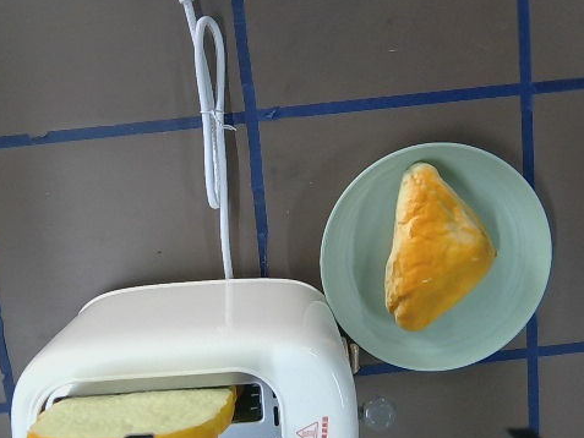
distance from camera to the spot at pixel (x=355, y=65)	48.6 cm
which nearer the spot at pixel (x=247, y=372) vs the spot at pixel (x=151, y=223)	the spot at pixel (x=247, y=372)
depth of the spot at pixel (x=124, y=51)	47.8 cm
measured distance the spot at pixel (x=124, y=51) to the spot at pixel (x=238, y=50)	9.5 cm
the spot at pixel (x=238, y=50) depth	48.1 cm
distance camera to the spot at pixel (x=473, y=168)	48.8 cm
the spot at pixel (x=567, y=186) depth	50.5 cm
